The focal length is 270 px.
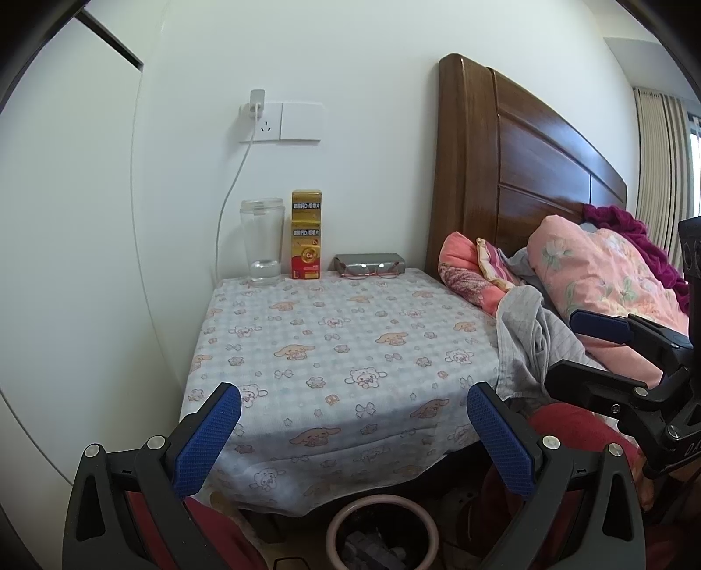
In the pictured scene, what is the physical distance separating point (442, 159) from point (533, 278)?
348 millimetres

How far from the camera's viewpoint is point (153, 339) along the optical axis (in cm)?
48.2

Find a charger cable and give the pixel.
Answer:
[228,193]

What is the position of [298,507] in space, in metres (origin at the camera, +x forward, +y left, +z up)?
(0.274, 0.071, -0.269)

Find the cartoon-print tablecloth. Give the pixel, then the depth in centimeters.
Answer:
[342, 350], 32.5 centimeters

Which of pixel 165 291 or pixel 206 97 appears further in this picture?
pixel 165 291

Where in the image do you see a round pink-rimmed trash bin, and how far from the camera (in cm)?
(382, 532), 41.5 cm

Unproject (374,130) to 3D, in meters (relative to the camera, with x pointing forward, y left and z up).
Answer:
(0.512, -0.050, 0.385)

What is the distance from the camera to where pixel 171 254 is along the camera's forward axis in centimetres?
46.8

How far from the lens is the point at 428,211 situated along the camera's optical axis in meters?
0.64

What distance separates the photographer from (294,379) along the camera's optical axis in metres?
0.27

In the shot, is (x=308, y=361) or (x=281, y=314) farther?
(x=281, y=314)

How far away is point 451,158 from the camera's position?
51.4 cm

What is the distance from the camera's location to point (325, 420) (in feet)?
0.78

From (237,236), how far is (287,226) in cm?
10.9

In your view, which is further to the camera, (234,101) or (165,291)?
(165,291)

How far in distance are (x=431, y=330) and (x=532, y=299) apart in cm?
18.4

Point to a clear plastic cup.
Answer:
[262, 241]

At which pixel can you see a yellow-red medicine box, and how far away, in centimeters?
[306,234], 50.3 centimeters

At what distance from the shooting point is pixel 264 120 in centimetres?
42.9

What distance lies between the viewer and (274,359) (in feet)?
0.98

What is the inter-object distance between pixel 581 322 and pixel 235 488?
0.37 m
